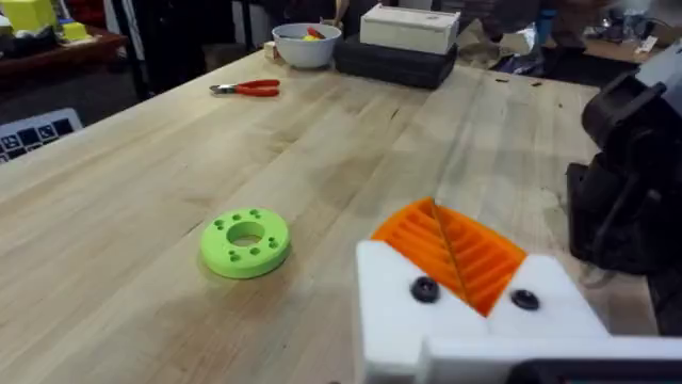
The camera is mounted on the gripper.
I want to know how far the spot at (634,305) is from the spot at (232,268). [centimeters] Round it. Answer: 38 centimetres
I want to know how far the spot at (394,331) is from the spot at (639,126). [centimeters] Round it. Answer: 38 centimetres
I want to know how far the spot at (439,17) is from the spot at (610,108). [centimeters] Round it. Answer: 53 centimetres
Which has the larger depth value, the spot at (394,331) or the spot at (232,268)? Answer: the spot at (232,268)
